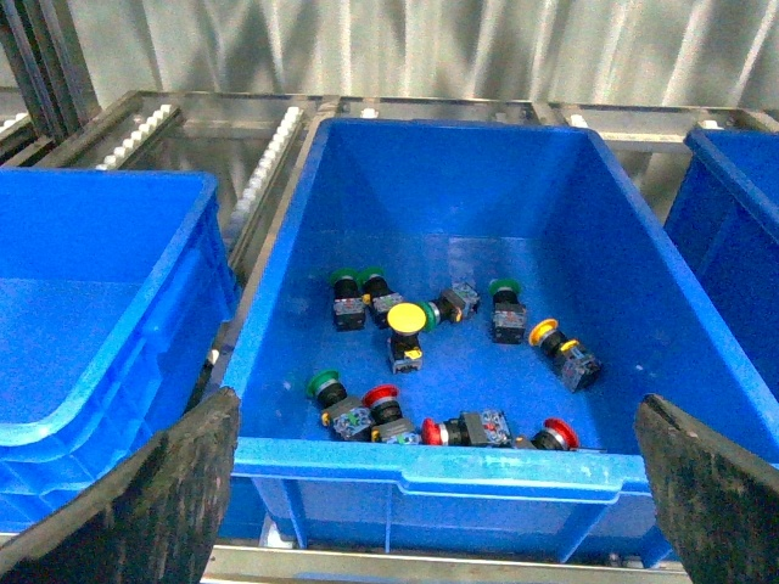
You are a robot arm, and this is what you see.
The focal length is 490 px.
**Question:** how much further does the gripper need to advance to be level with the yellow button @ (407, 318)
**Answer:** roughly 0.387 m

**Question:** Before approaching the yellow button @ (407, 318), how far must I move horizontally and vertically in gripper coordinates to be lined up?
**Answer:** 0.014 m to the right, then 0.227 m down

